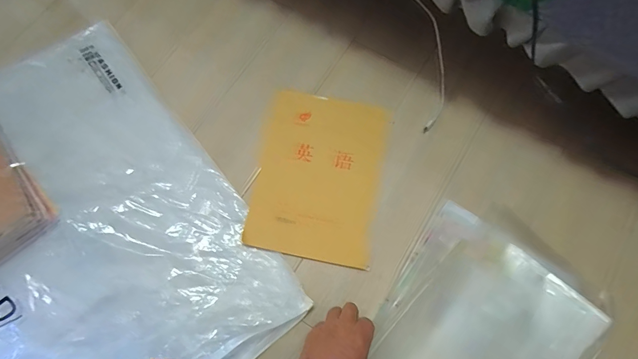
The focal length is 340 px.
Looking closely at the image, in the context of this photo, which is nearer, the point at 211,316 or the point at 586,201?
the point at 211,316

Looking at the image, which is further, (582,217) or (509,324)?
(582,217)

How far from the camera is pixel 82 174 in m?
0.497

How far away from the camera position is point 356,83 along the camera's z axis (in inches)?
23.11

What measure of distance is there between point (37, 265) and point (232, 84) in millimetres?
389

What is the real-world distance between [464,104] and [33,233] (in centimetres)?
68.2

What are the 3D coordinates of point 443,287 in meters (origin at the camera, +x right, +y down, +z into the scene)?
(0.174, 0.151, 0.472)

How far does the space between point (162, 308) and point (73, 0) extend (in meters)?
0.599

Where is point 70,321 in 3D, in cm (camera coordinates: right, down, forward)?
(-34.6, 19.7, 47.0)

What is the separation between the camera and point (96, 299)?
1.543 feet

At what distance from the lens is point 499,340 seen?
45.0 centimetres

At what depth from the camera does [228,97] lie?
22.62 inches

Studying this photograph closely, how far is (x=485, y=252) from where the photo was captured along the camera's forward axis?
18.92 inches

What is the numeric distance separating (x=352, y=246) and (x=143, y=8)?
577 mm

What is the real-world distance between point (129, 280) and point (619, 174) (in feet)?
2.459

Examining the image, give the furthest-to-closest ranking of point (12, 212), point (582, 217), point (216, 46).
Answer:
1. point (216, 46)
2. point (582, 217)
3. point (12, 212)

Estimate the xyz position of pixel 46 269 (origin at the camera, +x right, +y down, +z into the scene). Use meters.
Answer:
(-0.377, 0.125, 0.467)

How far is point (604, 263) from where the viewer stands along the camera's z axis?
0.492 meters

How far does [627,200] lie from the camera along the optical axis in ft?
1.698

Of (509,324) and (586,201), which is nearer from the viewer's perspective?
(509,324)

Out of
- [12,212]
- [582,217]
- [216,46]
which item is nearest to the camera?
[12,212]

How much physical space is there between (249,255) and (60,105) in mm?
390

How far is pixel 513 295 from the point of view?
46.0 cm
